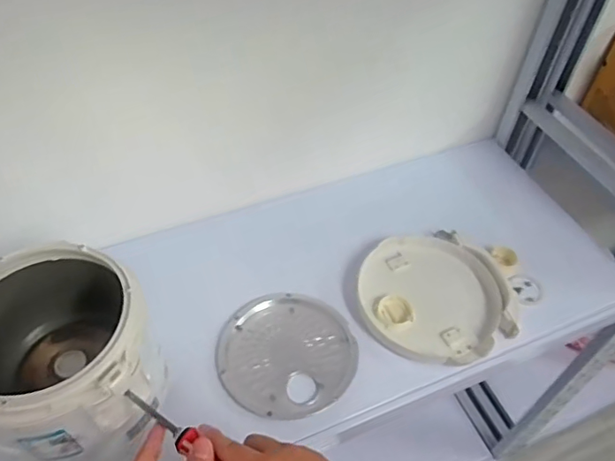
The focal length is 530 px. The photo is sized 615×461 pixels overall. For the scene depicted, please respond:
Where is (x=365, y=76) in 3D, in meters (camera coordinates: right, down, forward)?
(0.119, -0.317, 1.078)

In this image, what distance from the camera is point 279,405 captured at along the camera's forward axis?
2.233 ft

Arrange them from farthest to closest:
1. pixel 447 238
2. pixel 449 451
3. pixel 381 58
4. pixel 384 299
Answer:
pixel 449 451
pixel 381 58
pixel 447 238
pixel 384 299

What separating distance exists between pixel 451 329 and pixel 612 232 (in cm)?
40.1

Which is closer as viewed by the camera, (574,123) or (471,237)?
(574,123)

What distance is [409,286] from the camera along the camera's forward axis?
79.4cm

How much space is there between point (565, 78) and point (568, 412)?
129.1 cm

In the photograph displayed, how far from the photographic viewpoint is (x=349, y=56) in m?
1.059

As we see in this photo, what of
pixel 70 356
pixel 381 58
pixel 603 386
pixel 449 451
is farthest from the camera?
pixel 603 386

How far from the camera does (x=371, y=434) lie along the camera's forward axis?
1.650 m

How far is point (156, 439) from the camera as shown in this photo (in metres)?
0.486

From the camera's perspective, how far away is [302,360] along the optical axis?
0.722 metres

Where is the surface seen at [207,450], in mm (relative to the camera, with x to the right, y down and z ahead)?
(-87, 190, 453)

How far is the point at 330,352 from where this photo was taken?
724 millimetres

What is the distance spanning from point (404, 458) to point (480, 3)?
51.07 inches

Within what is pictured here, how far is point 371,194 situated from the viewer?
1.236 meters

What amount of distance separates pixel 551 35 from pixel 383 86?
12.75 inches

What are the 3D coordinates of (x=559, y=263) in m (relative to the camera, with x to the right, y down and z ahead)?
(0.492, 0.065, 1.024)

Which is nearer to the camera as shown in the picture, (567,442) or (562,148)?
(562,148)

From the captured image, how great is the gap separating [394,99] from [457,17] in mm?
207

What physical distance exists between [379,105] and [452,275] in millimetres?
451

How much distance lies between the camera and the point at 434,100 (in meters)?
1.076
